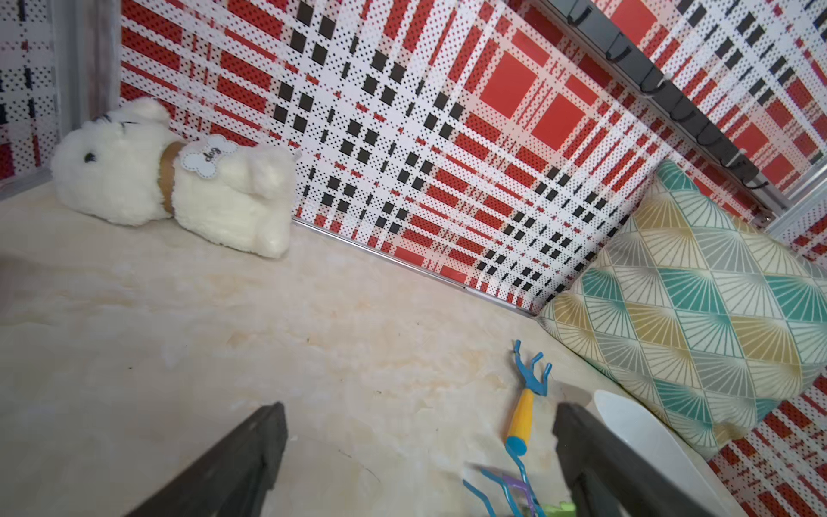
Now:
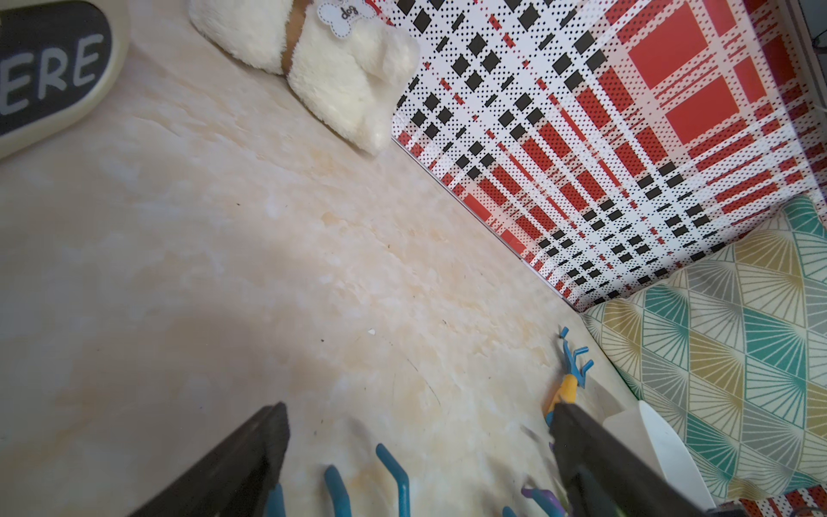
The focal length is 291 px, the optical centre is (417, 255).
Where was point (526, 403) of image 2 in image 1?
[483, 439]
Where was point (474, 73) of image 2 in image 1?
[361, 149]
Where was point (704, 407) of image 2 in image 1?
[663, 368]
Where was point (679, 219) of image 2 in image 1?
[582, 208]
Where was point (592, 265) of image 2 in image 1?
[530, 270]
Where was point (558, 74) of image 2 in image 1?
[431, 129]
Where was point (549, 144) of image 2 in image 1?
[449, 185]
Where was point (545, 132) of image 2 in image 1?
[441, 176]
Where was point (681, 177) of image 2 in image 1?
[567, 176]
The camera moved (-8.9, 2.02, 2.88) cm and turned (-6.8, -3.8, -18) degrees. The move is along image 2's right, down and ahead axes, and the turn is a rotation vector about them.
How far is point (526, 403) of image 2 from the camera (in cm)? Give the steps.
Same point in image 1: (483, 439)
Lens distortion: small, but non-square pixels can throw off triangulation
Estimated depth ≈ 34.7 cm
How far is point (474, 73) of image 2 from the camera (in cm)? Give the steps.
Same point in image 1: (361, 149)
Lens distortion: small, but non-square pixels can throw off triangulation
Estimated depth ≈ 45.8 cm
